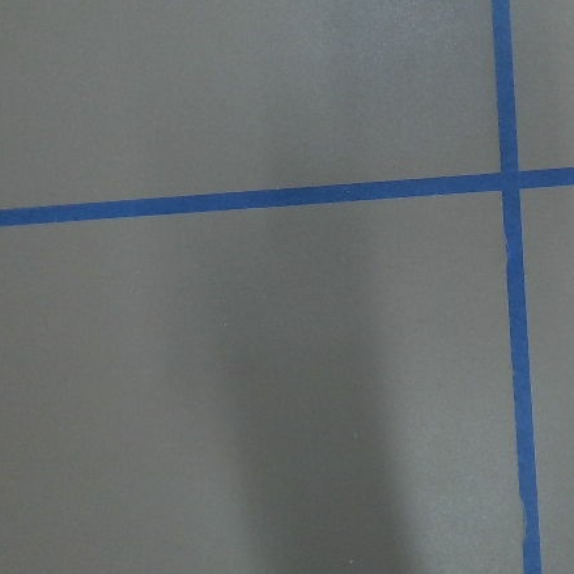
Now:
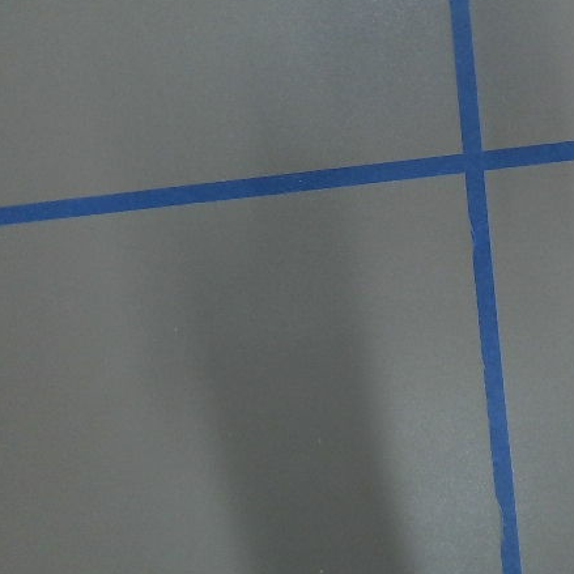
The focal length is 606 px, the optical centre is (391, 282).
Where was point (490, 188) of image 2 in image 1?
[525, 205]
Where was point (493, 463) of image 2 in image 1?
[518, 464]
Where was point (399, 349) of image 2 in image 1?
[433, 352]
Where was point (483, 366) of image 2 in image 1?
[511, 372]
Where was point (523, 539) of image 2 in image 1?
[544, 538]
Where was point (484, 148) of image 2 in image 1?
[520, 168]
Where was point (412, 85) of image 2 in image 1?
[456, 108]
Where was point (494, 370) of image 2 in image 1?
[522, 376]
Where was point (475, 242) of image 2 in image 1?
[508, 255]
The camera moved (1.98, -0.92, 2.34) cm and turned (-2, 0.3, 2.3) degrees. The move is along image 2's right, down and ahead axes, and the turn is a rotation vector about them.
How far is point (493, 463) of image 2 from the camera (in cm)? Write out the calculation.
Same point in image 1: (518, 464)
Lens distortion: small
Corrected for the turn = (518, 464) rotated by (2, -0.3, -2.3) degrees = (520, 436)
Disparity in x = 520 − 493 = 27 px
Pixels from centre = 520 − 391 = 129 px
Depth = (focal length × move right − pixels from centre × move ahead) ÷ disparity = (606 × 1.98 − 129 × 2.34) ÷ 27 = (1199.88 − 301.86) ÷ 27 = 898.02 ÷ 27 = 33.3 cm
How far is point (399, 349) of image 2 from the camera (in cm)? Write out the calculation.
Same point in image 1: (433, 352)
Lens distortion: small
Corrected for the turn = (433, 352) rotated by (2, -0.3, -2.3) degrees = (432, 329)
Disparity in x = 432 − 399 = 33 px
Pixels from centre = 432 − 391 = 41 px
Depth = (focal length × move right − pixels from centre × move ahead) ÷ disparity = (606 × 1.98 − 41 × 2.34) ÷ 33 = (1199.88 − 95.94) ÷ 33 = 1103.94 ÷ 33 = 33.5 cm
